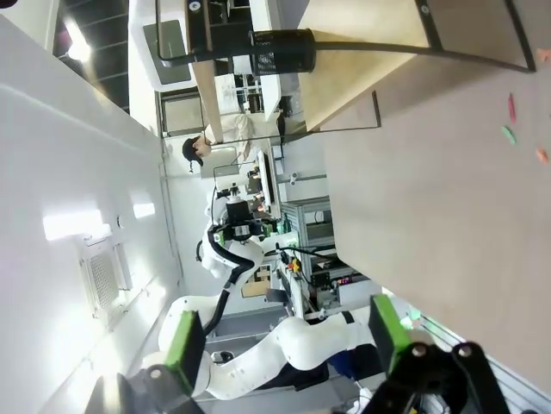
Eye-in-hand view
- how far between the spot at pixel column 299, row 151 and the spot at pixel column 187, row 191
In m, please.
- Best guess: 3.276 m.
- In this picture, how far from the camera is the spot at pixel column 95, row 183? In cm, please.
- It's 278.2 cm away.
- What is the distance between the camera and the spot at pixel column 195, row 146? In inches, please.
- 97.9 in from the camera.
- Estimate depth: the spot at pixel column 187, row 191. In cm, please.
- I'd estimate 576.0 cm.
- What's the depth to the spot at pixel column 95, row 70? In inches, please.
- Its depth is about 182.3 in.
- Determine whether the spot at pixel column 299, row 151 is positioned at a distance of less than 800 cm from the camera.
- Yes.
